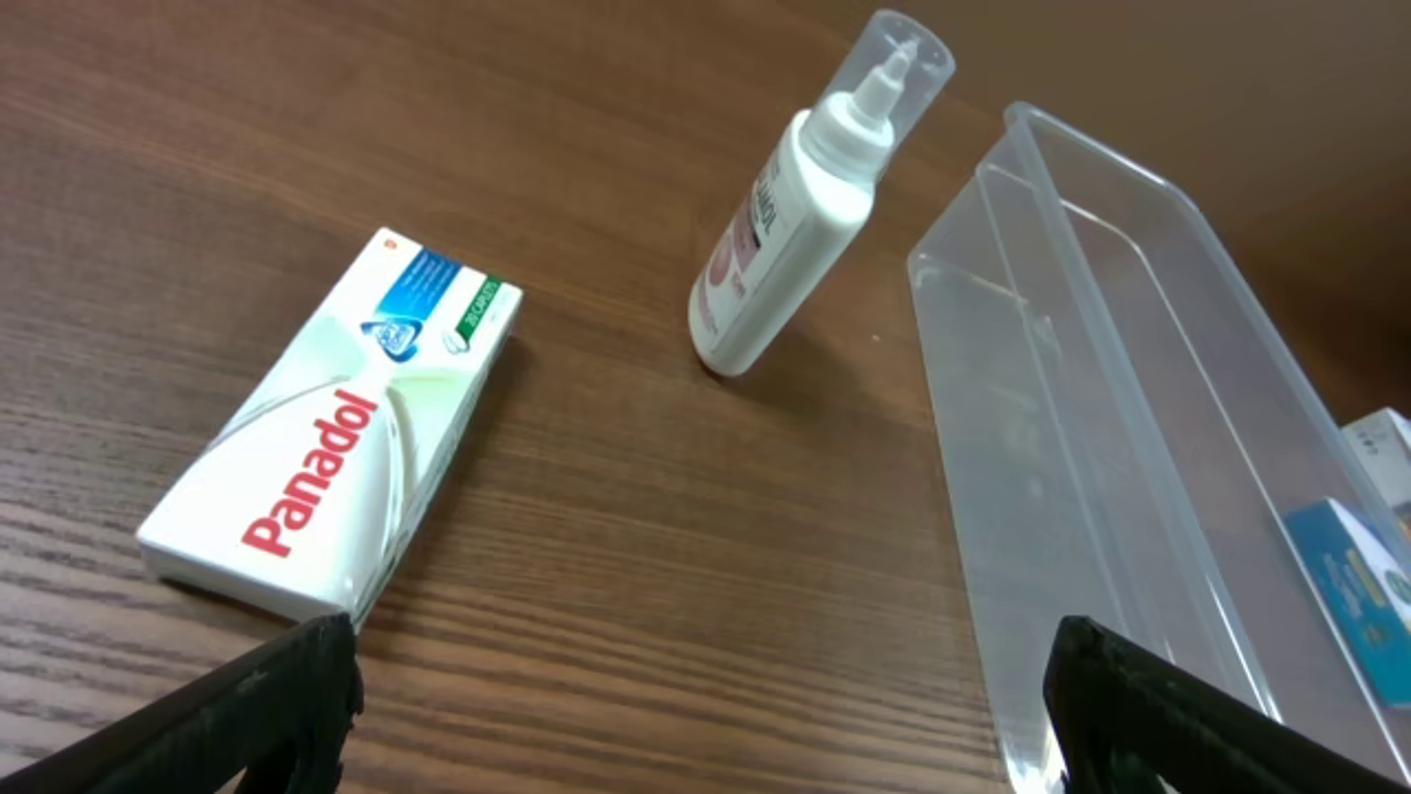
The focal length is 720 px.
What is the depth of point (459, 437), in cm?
22.8
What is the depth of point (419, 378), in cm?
21.1
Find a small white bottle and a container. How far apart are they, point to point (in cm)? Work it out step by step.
Small white bottle: pixel (805, 208), depth ≈ 23.3 cm
Container: pixel (1138, 433), depth ≈ 23.2 cm
Difference across the image ≈ 13.1 cm
Depth difference = 23.3 − 23.2 = 0.1 cm
Distance = √(difference across the image² + depth difference²) = √(13.1² + 0.1²) = 13.1 cm
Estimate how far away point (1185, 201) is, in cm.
37.9
